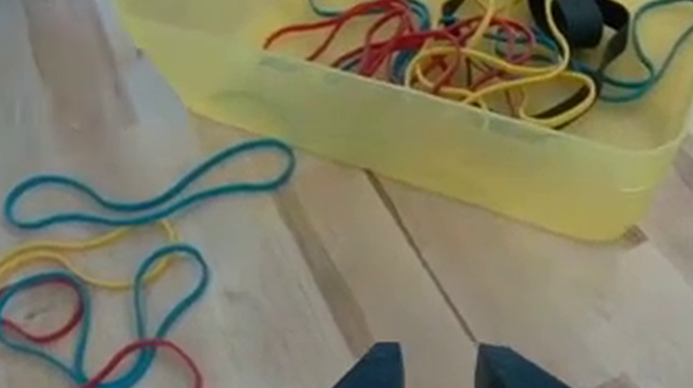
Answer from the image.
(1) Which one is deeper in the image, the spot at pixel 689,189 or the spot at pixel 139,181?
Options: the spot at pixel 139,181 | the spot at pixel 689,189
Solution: the spot at pixel 139,181
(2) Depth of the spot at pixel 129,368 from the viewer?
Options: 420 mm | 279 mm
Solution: 279 mm
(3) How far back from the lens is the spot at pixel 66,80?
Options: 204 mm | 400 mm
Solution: 400 mm
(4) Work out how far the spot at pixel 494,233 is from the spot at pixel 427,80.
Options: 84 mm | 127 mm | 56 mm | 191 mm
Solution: 84 mm
